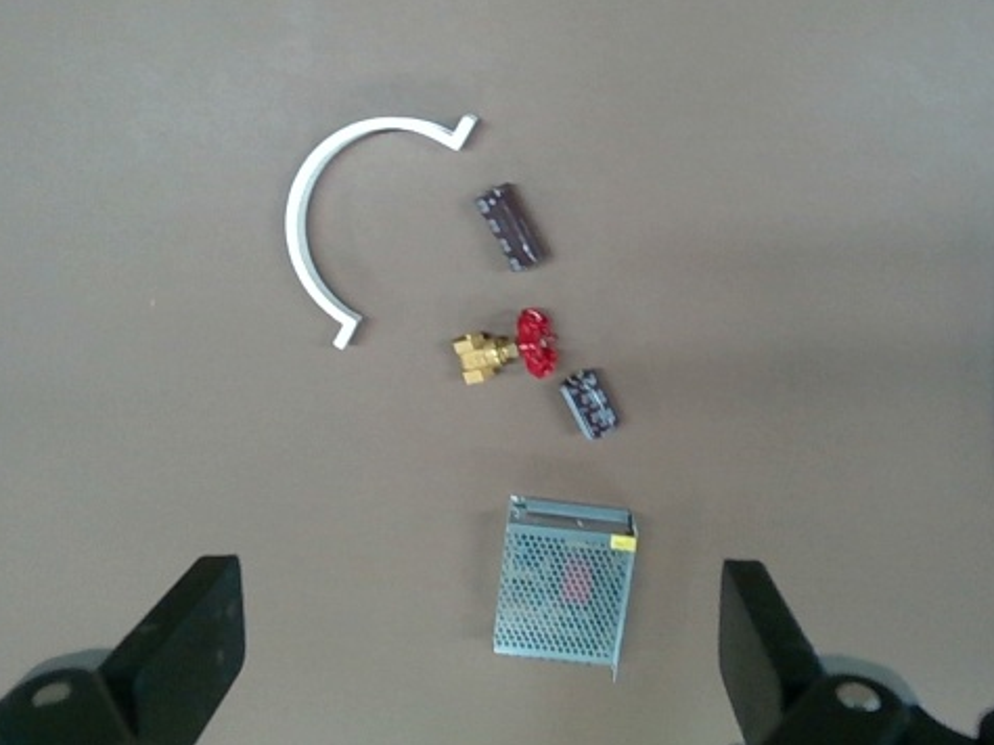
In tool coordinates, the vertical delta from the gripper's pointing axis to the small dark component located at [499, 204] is 92 mm up.
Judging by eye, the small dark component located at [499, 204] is 592 mm from the camera.
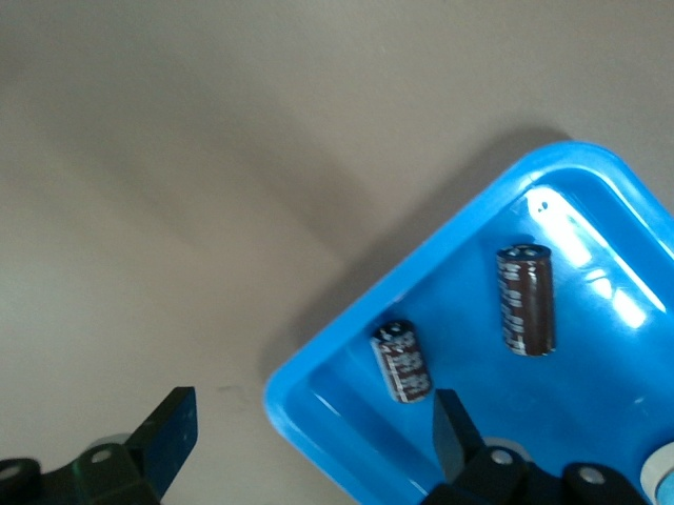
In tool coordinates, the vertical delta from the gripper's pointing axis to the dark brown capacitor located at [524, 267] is 51 mm up.
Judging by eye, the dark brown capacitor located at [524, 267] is 223 mm from the camera.
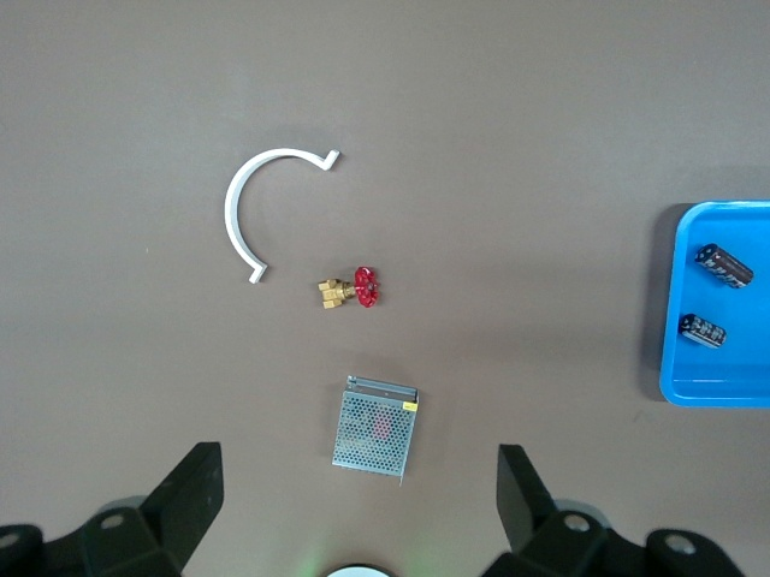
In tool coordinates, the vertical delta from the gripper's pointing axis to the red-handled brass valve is 33 mm up.
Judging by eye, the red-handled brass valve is 574 mm from the camera.
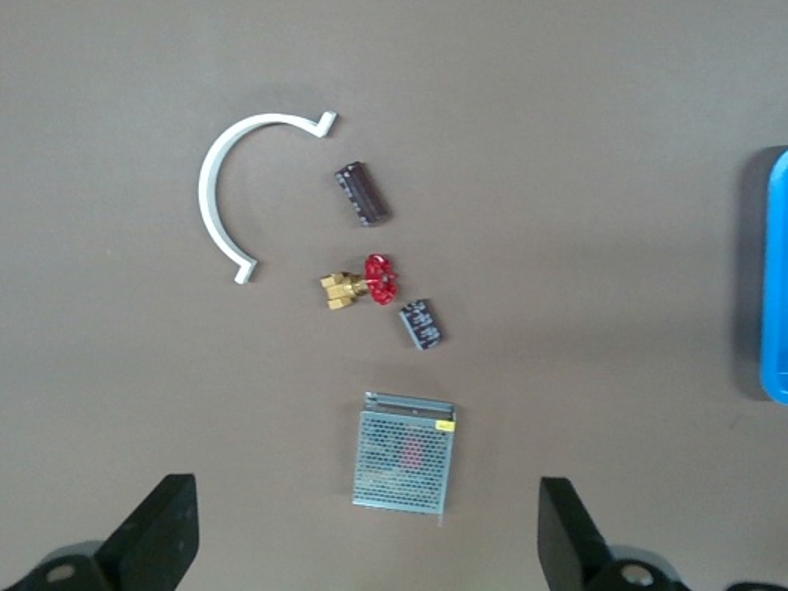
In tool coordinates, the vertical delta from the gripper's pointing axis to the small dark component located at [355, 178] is 135 mm up.
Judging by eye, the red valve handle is 571 mm from the camera.
